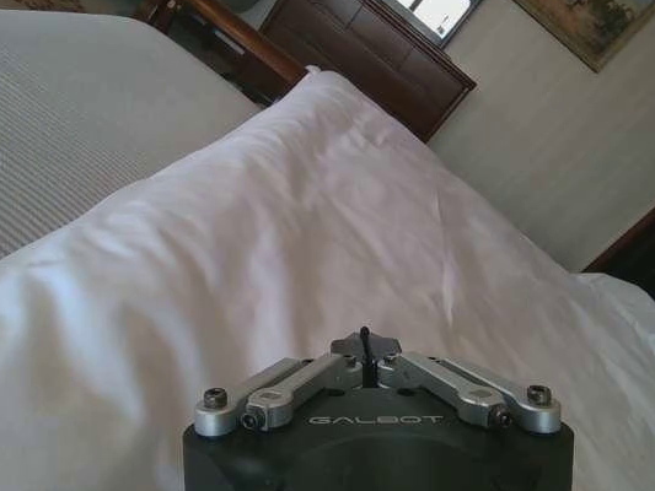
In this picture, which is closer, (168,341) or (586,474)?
(168,341)

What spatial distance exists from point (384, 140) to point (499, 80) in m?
2.411

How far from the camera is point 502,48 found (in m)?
3.009

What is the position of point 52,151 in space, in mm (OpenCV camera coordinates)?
(-344, -118, 606)

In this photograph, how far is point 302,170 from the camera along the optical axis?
61.7 cm

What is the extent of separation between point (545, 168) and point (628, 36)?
91.8cm

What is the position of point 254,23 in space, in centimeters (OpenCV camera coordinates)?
(-46.8, -143.9, 311.2)

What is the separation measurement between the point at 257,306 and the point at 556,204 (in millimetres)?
3449

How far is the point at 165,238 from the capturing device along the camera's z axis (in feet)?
1.064

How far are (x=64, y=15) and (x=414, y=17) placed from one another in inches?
97.07

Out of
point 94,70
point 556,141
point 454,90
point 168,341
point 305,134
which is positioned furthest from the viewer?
point 556,141

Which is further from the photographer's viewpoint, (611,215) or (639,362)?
(611,215)

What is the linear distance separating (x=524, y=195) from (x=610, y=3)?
126.8 cm

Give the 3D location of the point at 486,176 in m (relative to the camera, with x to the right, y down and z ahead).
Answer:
(1.103, -0.483, 3.335)

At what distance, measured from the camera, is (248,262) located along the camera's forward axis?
36.5cm

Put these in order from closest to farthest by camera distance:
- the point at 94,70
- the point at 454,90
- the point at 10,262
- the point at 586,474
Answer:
1. the point at 10,262
2. the point at 586,474
3. the point at 94,70
4. the point at 454,90

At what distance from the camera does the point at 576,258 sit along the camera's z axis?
347.6 cm

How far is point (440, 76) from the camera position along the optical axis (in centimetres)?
268.0

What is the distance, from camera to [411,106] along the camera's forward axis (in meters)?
2.763

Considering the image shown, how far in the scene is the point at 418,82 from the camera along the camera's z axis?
270.5 centimetres

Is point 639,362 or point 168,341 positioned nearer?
point 168,341

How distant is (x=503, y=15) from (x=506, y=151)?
859 mm

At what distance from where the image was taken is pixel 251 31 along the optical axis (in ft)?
4.347
